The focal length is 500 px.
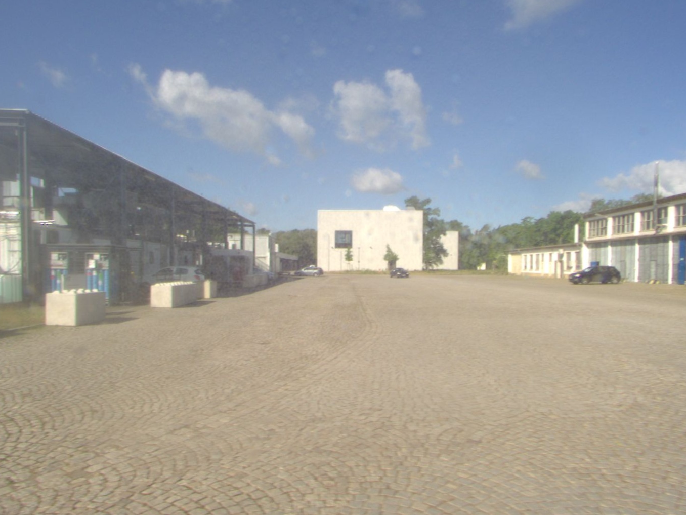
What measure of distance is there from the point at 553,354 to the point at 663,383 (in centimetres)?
237

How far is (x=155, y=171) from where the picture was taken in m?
29.9

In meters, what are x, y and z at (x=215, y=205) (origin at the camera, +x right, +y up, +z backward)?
(-11.61, 4.53, -44.81)

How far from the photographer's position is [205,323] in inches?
543

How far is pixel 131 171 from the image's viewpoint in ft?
98.4

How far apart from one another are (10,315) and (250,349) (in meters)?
7.17

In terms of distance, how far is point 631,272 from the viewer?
50.7 meters

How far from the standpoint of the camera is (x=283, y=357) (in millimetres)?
9035

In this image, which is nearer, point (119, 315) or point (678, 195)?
point (119, 315)

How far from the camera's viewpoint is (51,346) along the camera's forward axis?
30.8ft

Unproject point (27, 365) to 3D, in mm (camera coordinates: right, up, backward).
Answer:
(-4883, -1613, -7473)

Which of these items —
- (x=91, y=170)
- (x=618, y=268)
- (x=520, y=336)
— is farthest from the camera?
(x=618, y=268)

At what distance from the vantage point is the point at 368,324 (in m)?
14.4

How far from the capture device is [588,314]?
53.5 ft

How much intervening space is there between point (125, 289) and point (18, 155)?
6992mm

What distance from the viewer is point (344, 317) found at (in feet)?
53.3

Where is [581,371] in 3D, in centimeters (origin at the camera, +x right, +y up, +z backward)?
(344, -160, -725)

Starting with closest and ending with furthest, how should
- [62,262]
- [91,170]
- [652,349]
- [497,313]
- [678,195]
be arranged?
[652,349] → [497,313] → [62,262] → [91,170] → [678,195]

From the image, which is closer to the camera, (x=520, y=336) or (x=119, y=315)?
(x=520, y=336)

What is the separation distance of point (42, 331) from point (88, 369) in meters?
4.91

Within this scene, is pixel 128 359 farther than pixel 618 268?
No

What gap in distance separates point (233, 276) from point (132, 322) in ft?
93.9

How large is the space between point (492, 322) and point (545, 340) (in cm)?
348
